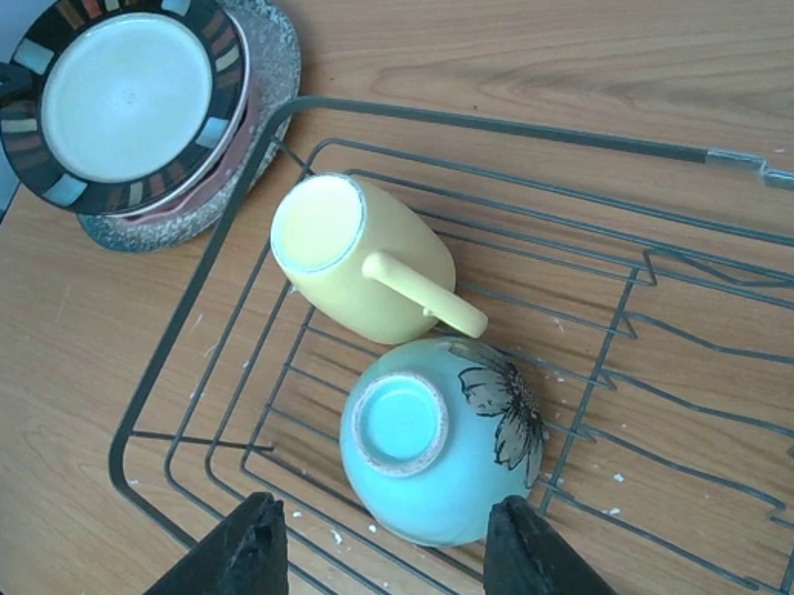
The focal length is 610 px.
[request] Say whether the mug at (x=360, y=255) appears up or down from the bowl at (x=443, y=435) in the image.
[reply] up
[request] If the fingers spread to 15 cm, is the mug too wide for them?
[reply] No
